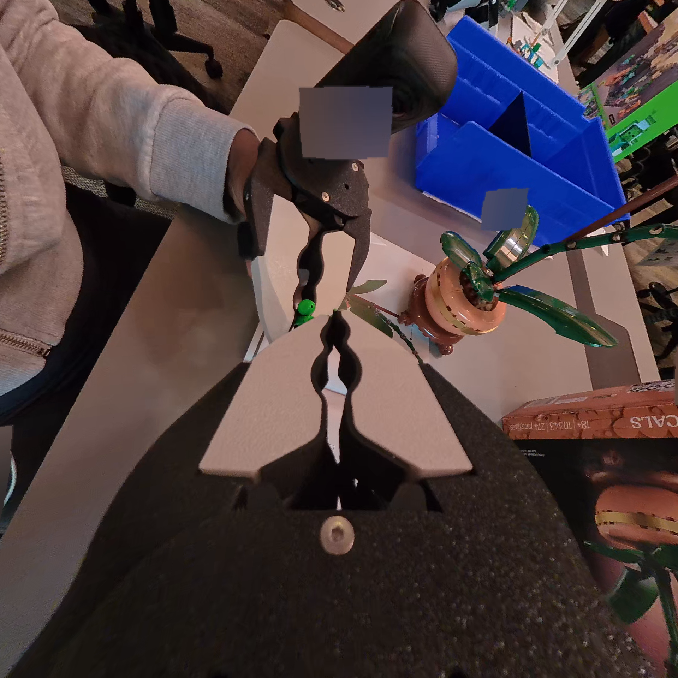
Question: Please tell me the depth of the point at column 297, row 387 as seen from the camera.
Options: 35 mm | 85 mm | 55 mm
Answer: 85 mm

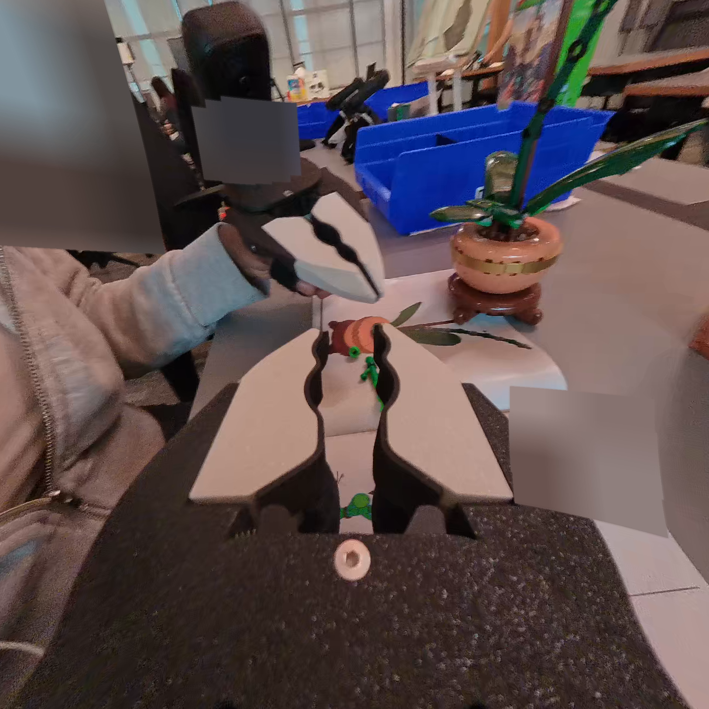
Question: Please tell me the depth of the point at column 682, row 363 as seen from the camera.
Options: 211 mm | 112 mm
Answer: 211 mm

